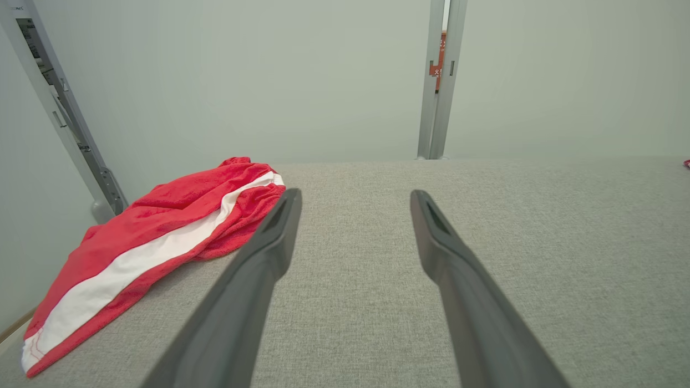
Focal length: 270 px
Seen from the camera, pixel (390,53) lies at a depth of 0.644 m.
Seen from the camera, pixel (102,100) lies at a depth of 0.712 m.
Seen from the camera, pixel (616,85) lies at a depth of 0.667 m.
